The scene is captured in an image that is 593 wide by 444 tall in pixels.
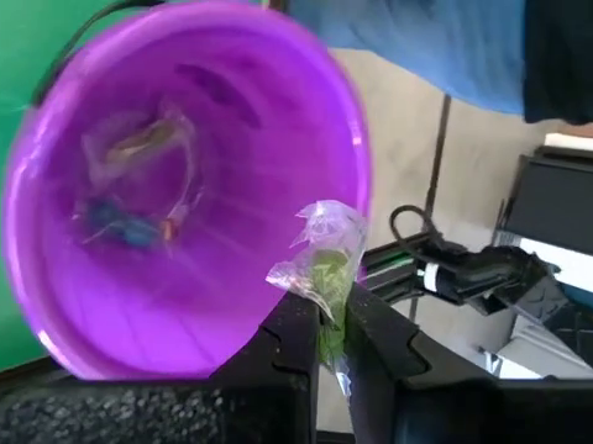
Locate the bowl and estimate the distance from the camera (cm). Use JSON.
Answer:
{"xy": [177, 185], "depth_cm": 27.8}

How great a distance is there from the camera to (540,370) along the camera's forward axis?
341.5 centimetres

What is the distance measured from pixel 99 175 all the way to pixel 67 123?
0.138m

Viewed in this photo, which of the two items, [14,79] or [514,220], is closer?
[14,79]

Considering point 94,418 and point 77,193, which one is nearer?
point 94,418

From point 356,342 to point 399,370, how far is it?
0.71 inches

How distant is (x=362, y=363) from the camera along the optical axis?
74mm

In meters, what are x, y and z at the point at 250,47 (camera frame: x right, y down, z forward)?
(-0.020, -0.074, 0.170)

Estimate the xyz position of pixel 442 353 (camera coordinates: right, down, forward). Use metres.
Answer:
(0.024, 0.022, 0.066)

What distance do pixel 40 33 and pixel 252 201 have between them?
0.497 ft

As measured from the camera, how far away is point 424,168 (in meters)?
2.035

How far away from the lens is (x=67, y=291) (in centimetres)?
14.4

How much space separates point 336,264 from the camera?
0.105m

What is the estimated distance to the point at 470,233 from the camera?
2.606m

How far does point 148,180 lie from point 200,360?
0.428ft

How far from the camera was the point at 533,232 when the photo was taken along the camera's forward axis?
274.6 cm

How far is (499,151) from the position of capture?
99.35 inches

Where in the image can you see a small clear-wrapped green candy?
[323, 252]

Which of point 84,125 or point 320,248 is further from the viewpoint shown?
point 84,125
